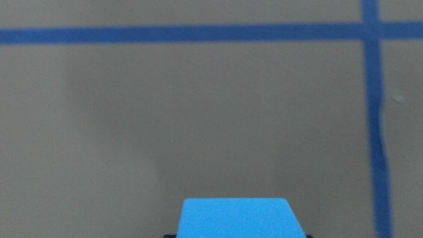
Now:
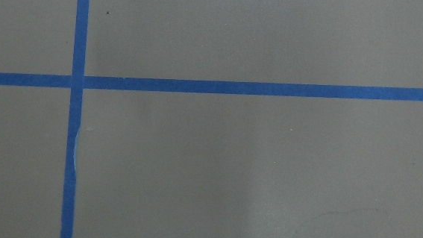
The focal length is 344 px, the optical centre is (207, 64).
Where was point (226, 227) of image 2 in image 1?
out of view
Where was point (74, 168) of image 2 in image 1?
[380, 154]
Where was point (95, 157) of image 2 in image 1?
[409, 136]
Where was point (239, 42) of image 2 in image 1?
out of view
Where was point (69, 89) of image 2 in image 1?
[360, 41]
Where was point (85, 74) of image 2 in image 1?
[380, 20]
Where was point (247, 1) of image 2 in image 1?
out of view
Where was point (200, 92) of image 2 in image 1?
out of view
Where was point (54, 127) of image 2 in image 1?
[346, 97]
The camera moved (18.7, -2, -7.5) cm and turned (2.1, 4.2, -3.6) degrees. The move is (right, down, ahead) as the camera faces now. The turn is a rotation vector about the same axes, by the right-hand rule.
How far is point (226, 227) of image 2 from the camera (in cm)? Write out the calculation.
Match in image 1: out of view, so can't triangulate
Estimated depth: about 27.2 cm
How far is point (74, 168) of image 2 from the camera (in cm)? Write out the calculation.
Match in image 1: (380, 154)
Lens distortion: small
Without the rotation = (380, 154) rotated by (-2.1, -4.2, 3.6) degrees = (345, 174)
Parallax in x = 345 - 74 = 271 px
Pixels from centre = 345 - 207 = 138 px
Depth = (focal length * move right - pixels from centre * move ahead) / parallax = (344 * 18.7 - 138 * (-7.5)) / 271 = (6432.8 - (-1035)) / 271 = 7467.8 / 271 = 27.6 cm
